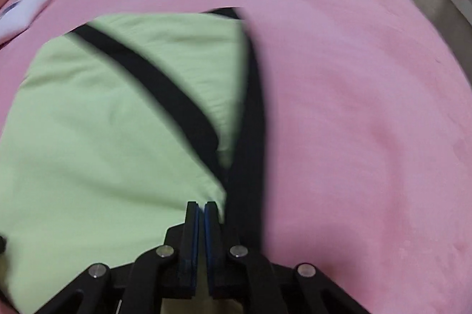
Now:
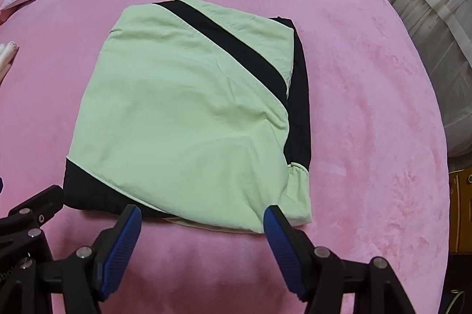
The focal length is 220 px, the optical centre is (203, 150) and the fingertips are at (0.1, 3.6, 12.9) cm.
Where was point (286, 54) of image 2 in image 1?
[223, 68]
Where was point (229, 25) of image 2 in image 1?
[138, 39]
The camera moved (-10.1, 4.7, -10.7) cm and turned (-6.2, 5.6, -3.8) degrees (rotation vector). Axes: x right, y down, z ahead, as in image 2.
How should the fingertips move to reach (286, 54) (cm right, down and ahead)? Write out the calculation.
Same point in image 1: (223, 68)
Lens distortion: too large to triangulate
Depth by eye: about 24.1 cm
Right of the camera: about 10.3 cm
Down from the camera: about -11.9 cm
From the fingertips = (right, down, depth) - fingertips = (10.3, -11.9, 24.1) - (0.1, 3.6, 12.9) = (10.2, -15.5, 11.2) cm
Between the fingers? no
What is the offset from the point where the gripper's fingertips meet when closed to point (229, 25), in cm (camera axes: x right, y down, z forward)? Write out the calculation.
Same point in image 1: (138, 39)
Lens distortion: too large to triangulate
Depth by eye: about 26.2 cm
Right of the camera: about 3.5 cm
Down from the camera: about -17.0 cm
From the fingertips = (right, down, depth) - fingertips = (3.5, -17.0, 26.2) - (0.1, 3.6, 12.9) = (3.4, -20.6, 13.3) cm
Between the fingers? no
